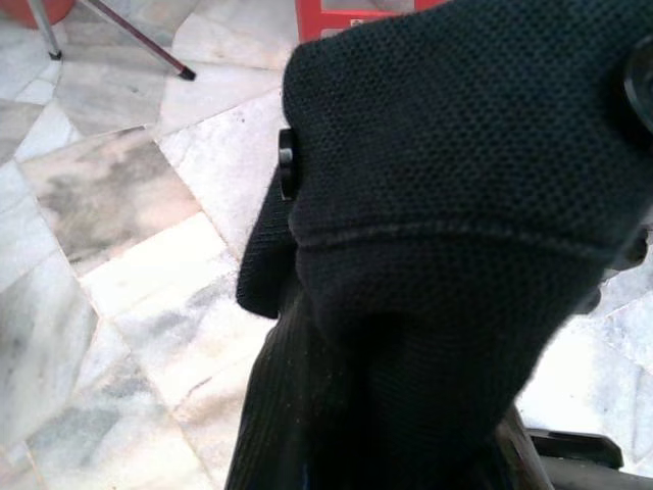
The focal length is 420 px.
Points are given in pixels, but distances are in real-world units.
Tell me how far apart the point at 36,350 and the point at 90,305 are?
14.3 centimetres

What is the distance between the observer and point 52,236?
94.0 centimetres

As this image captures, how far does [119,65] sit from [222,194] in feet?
1.639

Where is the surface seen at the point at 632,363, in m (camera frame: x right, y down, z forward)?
(0.526, 0.210, 0.707)

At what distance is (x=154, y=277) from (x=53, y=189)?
1.213 feet

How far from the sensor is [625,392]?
0.696m

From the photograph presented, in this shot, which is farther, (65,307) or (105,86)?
(105,86)

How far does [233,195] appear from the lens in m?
0.909

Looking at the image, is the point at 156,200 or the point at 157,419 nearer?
the point at 157,419

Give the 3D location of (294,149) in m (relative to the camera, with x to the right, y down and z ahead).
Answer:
(-0.005, -0.014, 0.064)

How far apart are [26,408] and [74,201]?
0.454 metres

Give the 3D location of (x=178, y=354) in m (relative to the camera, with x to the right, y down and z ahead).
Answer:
(-0.301, 0.222, 0.813)

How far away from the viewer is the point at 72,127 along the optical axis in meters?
1.029

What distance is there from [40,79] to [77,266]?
572 mm

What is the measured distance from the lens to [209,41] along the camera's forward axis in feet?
3.460

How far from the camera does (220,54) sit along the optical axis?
40.78 inches

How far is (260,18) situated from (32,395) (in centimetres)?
101.4

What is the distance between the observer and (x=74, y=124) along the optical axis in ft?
3.385

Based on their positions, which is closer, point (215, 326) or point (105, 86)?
point (215, 326)

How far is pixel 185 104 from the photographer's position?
3.286 ft

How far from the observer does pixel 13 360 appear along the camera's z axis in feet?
2.826
